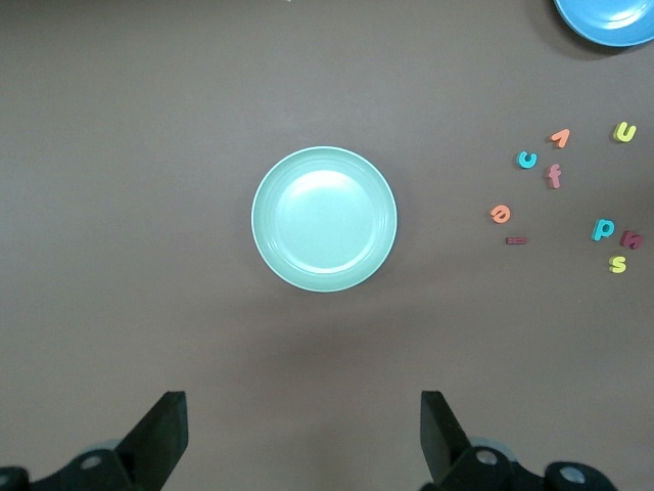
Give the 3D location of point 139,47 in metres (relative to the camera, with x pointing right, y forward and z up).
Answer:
(-0.257, 0.529, 0.273)

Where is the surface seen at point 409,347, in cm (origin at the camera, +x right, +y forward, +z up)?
(11.8, 59.0, -14.5)

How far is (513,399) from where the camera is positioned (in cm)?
60.3

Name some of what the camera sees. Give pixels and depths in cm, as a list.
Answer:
- green plate (324, 219): 55.7 cm

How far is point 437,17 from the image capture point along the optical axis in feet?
1.734

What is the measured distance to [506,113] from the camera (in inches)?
21.51

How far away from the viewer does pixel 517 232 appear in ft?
1.867

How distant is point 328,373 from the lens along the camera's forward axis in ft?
1.948

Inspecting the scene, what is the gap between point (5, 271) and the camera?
0.568 metres

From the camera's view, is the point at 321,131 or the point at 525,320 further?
the point at 525,320

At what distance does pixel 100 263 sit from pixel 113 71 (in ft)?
0.877

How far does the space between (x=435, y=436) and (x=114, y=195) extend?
0.562 metres

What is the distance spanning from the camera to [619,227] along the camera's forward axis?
56.9 centimetres

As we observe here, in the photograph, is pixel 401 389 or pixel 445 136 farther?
pixel 401 389

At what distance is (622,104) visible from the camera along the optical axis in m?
0.546

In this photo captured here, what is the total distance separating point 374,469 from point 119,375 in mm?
417

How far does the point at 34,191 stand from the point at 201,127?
25.6cm

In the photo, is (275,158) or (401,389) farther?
(401,389)
